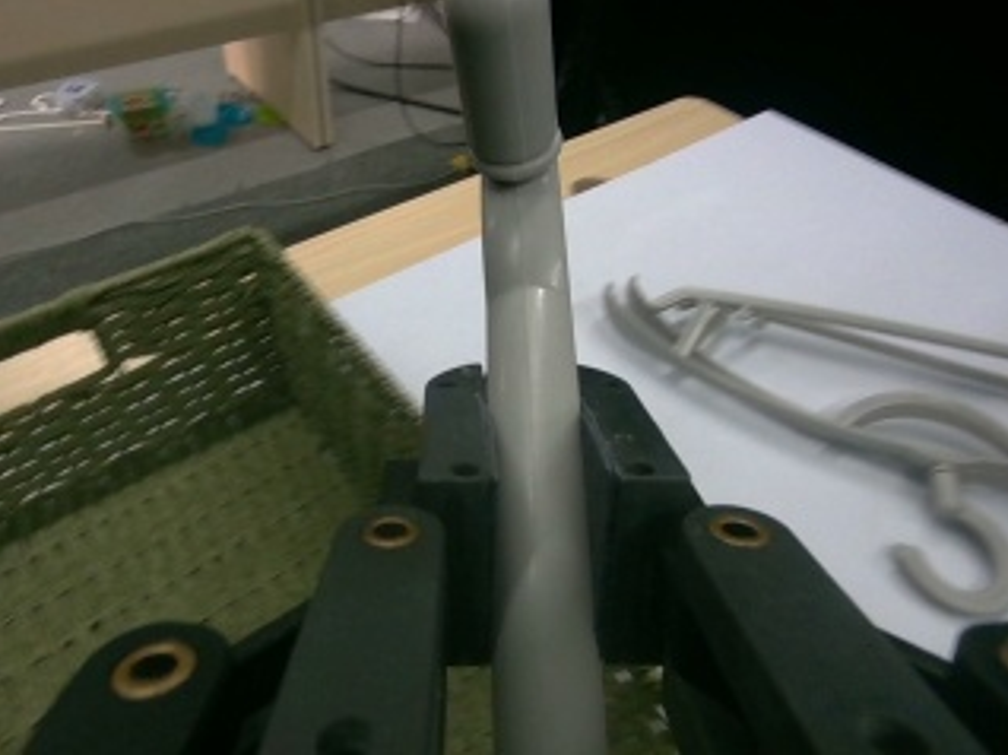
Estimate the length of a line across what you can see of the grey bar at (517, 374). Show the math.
True size: about 1.4 cm
Edges: (487, 377), (575, 370)
Size in the image = sqrt((575 - 487)^2 + (377 - 370)^2) = 88 px
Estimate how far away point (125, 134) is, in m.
2.00
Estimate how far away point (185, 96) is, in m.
2.14
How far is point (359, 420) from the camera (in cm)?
32.9
